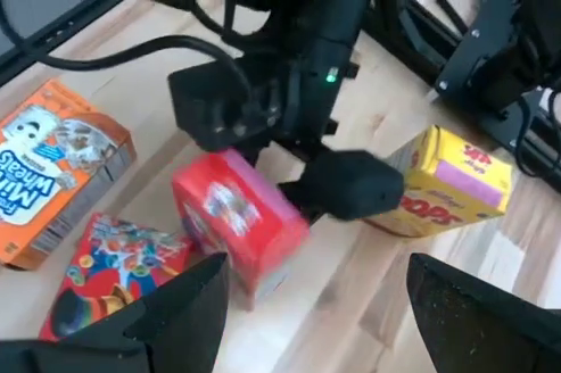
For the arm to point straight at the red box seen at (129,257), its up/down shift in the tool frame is 7 cm down.
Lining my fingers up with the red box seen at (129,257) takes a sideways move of 12 cm to the left.
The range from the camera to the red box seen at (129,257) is 25 cm.
